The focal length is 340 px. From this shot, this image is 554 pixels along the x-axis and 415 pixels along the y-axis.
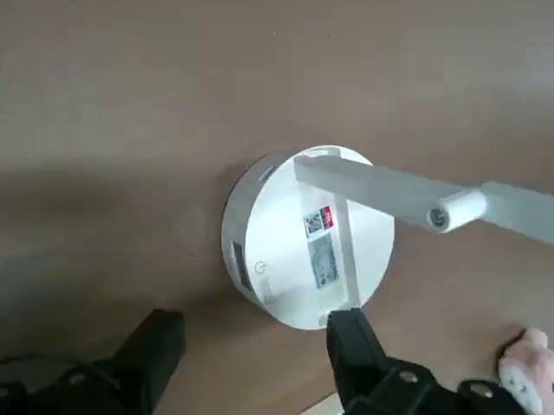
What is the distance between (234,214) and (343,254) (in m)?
0.080

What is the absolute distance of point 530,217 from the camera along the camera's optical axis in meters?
0.112

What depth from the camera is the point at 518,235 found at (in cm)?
40.9

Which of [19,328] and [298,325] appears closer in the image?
[19,328]

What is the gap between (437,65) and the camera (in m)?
0.300

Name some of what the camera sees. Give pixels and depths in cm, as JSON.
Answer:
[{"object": "switch symbol", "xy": [261, 269], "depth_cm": 18.7}]

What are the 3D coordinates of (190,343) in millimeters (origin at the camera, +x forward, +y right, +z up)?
(208, -56, -83)

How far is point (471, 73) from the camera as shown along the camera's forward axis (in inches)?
12.85

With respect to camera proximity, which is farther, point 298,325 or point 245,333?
point 245,333

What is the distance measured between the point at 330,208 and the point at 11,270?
0.578 feet

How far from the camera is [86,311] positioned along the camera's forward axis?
0.177 m

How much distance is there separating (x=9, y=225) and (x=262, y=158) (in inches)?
5.42

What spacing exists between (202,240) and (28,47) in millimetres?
127

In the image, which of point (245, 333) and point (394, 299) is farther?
point (394, 299)

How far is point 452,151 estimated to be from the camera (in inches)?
12.72

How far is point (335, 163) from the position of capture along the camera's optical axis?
0.173 metres

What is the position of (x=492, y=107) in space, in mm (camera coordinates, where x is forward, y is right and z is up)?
(351, 226, 110)

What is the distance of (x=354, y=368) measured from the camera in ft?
0.333
